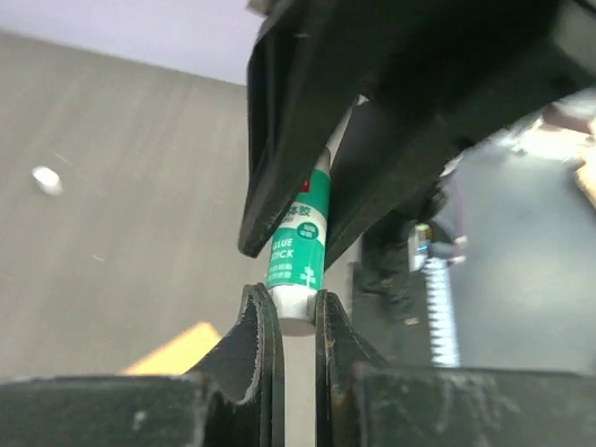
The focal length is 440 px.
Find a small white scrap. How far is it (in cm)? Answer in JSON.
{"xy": [48, 181], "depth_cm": 52.5}
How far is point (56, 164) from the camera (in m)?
0.554
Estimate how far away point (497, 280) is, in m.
0.582
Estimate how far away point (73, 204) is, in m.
0.526
